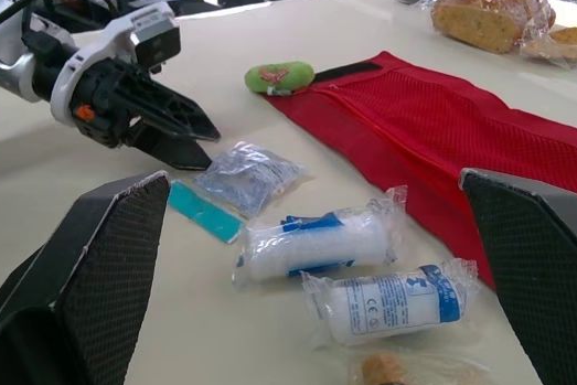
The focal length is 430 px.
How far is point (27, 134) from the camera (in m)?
0.419
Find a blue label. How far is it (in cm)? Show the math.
Location: (449, 310)
Opposite edges: (432, 264), (453, 320)
Size in pixels = √((453 - 432)² + (320 - 264)²) = 60 px
Physical size ≈ 3.1 cm
Depth = focal length × physical size / size in pixels = 430 × 3.1 / 60 = 22.2 cm
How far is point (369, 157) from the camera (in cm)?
35.4
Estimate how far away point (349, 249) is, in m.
0.262
